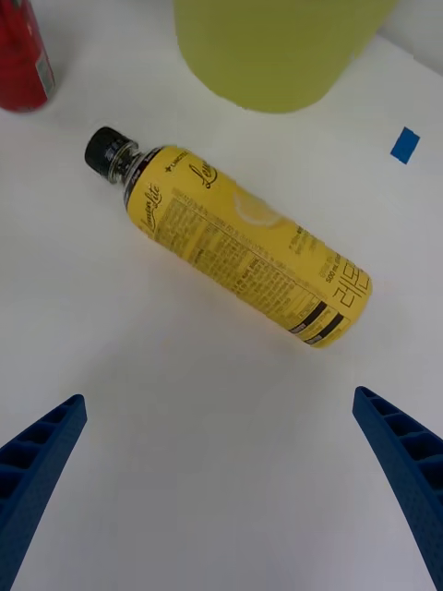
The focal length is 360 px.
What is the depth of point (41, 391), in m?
0.24
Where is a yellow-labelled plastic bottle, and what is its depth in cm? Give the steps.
Location: (243, 243)
Edge pixels: (89, 139), (355, 321)
Size in the image = sqrt((355 - 89)^2 + (321 - 139)^2) = 322 px
Physical size: about 20.7 cm
Depth = focal length * physical size / size in the image = 360 * 20.7 / 322 = 23.1 cm
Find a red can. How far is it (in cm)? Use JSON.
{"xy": [23, 56], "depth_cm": 23.2}
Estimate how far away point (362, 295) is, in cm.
22.7
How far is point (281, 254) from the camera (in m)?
0.22
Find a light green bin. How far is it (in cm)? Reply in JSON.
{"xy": [277, 45], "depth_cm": 24.7}
